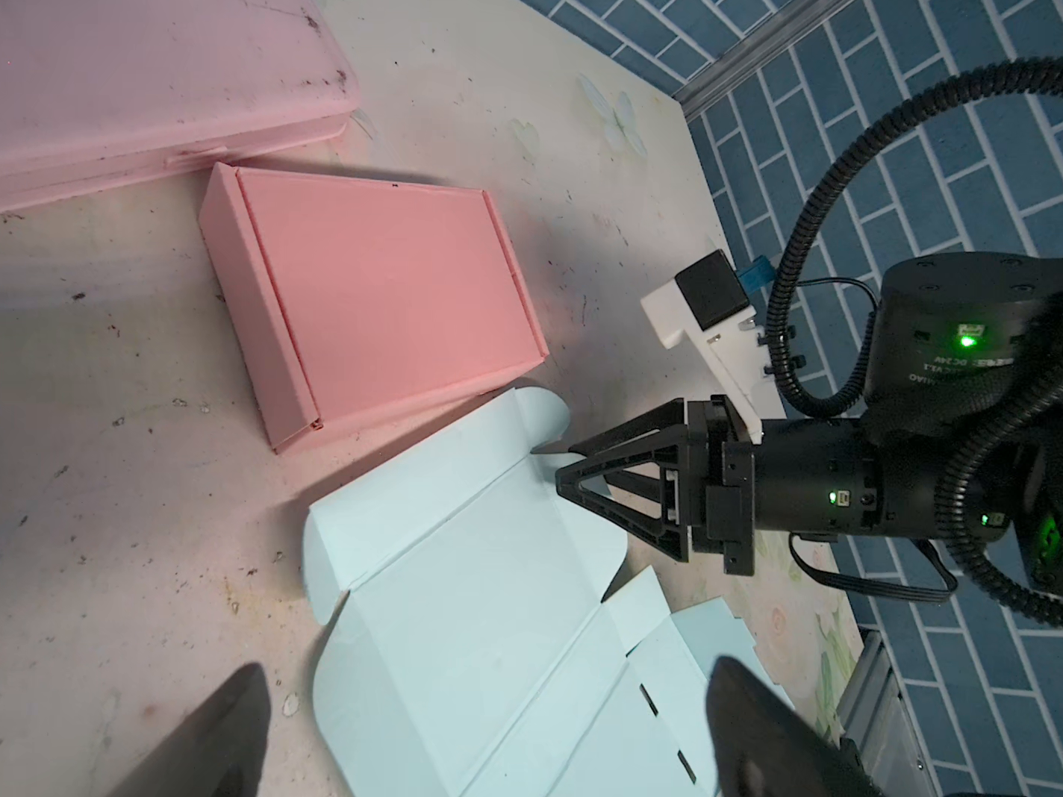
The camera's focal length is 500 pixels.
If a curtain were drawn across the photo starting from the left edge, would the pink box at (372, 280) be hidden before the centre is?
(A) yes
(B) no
(A) yes

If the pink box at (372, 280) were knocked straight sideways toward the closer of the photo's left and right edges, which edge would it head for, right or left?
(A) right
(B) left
(B) left

